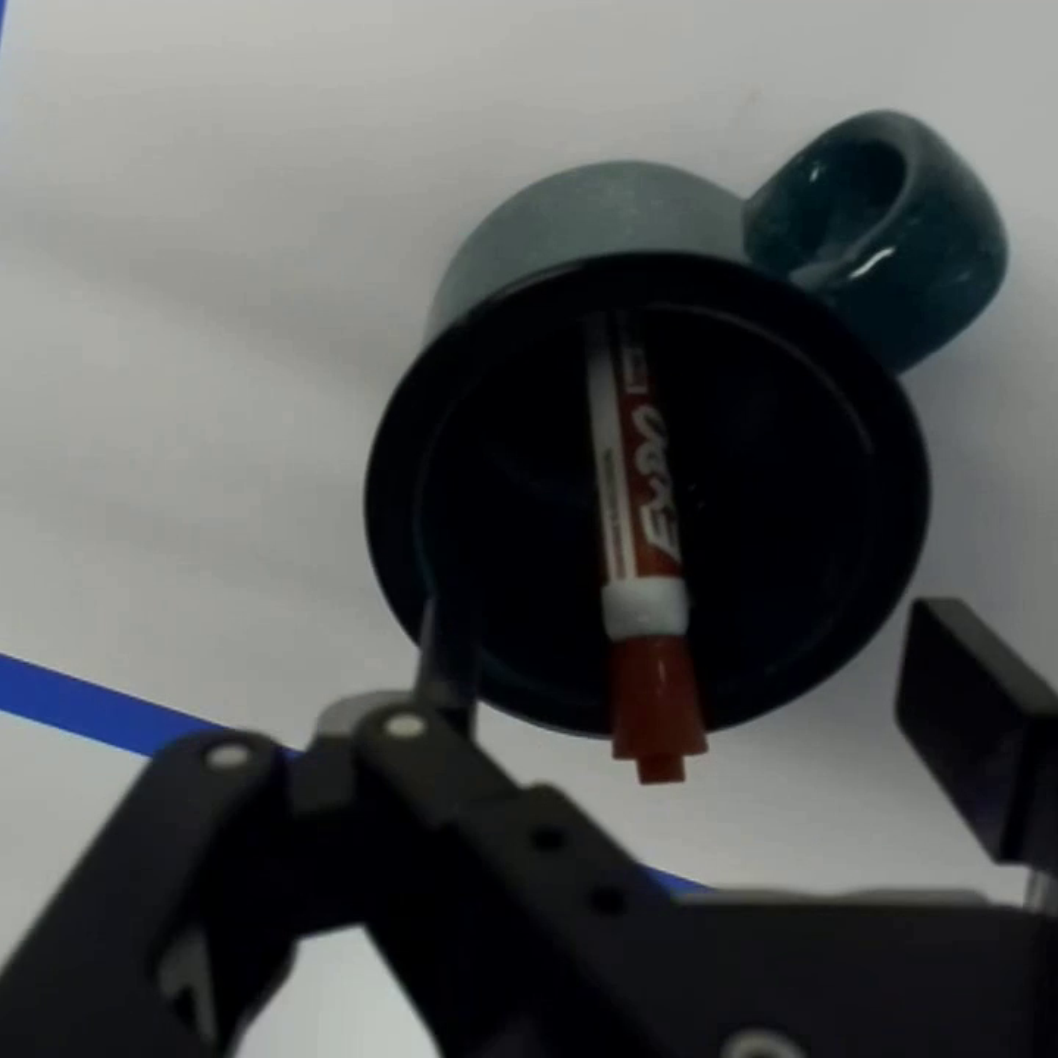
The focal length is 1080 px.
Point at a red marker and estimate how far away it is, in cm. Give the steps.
Location: (641, 556)
Opposite edges: (602, 552), (679, 543)
Apparent size = √((679 - 602)² + (552 - 543)²) = 78 px
Real size ≈ 1.5 cm
Distance from the camera = focal length × real size / apparent size = 1080 × 1.5 / 78 = 20.8 cm
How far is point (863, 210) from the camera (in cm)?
23.9
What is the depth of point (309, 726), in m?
0.345
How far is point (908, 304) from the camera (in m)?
0.186
